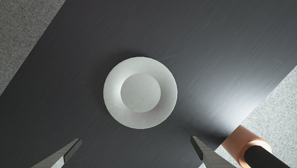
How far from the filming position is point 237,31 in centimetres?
31.8

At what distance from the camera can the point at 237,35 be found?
0.319m

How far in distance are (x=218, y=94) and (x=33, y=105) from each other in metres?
0.449

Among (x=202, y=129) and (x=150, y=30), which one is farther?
(x=202, y=129)

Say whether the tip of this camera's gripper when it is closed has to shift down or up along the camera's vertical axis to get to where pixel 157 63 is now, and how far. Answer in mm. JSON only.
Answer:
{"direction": "up", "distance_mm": 92}

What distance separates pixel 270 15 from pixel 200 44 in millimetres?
168

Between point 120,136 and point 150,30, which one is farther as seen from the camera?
point 120,136

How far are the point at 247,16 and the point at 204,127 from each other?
0.919 feet

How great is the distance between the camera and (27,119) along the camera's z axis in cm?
33.8

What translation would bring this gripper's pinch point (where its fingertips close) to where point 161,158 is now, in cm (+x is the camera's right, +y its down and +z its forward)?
(4.4, 14.9, 25.2)

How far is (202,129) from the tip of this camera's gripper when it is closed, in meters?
0.291

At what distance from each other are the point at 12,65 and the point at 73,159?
96.2 cm

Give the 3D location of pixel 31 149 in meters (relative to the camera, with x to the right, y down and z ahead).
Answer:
(-0.296, 0.167, 0.351)

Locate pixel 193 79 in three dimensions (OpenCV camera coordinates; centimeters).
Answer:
(10.9, -1.0, 33.3)

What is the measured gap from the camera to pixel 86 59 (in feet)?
1.046

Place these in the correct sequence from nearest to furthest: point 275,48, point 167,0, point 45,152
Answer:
point 167,0, point 275,48, point 45,152

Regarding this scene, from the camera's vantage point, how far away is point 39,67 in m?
0.319

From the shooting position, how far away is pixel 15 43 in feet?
2.951

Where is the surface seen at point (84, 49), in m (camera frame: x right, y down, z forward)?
(-0.145, -0.078, 0.315)

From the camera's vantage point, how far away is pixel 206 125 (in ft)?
1.158

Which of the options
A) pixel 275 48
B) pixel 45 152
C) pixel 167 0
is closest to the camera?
pixel 167 0

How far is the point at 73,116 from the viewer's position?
340 millimetres

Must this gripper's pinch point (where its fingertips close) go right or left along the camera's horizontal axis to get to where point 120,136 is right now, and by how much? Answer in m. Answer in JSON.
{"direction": "left", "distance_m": 0.061}

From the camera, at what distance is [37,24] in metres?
0.885

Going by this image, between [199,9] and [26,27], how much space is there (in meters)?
1.077

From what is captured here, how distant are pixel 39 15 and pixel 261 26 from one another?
1141 mm

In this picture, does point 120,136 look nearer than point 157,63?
No
